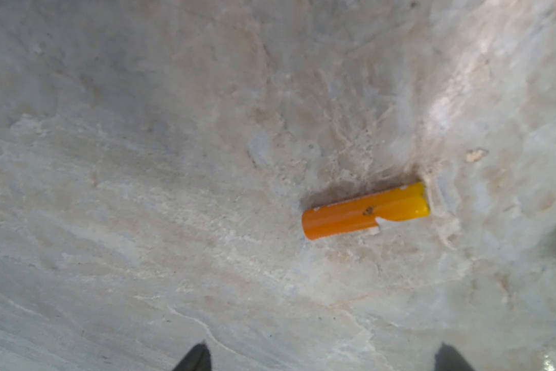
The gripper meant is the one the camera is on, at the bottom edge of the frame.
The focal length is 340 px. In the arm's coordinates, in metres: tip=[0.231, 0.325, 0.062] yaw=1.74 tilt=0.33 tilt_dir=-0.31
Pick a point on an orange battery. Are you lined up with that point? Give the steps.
Orange battery: pixel (398, 204)
Where the gripper would land: (337, 239)
Gap right in the picture ~ 0.018 m
Gap up in the picture ~ 0.019 m
Picture right, in the arm's axes = (cos(yaw), sin(yaw)) = (cos(1.74), sin(1.74)) = (-0.168, 0.986)
Picture up, in the arm's axes = (-sin(yaw), cos(yaw)) = (-0.986, -0.168)
Move = gap right * picture right + gap up * picture up = 0.018 * (-0.168, 0.986) + 0.019 * (-0.986, -0.168) = (-0.022, 0.015) m
New position = tip + move = (0.231, 0.325) + (-0.022, 0.015) = (0.209, 0.340) m
Length of the move = sqrt((-0.022)**2 + 0.015**2) = 0.027 m
Lined up (within 0.02 m)? 0.027 >= 0.02, so no
